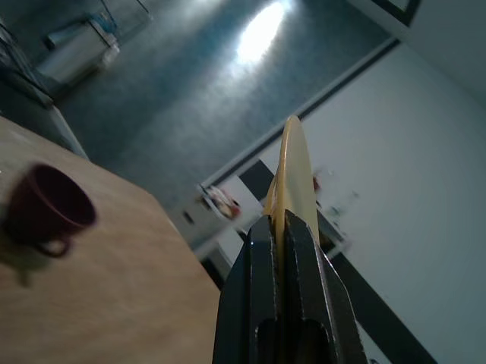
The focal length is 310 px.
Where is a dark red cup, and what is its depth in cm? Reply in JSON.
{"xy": [46, 209], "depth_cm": 31.6}
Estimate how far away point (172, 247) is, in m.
0.827
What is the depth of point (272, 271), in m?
0.075
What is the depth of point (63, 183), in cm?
38.0
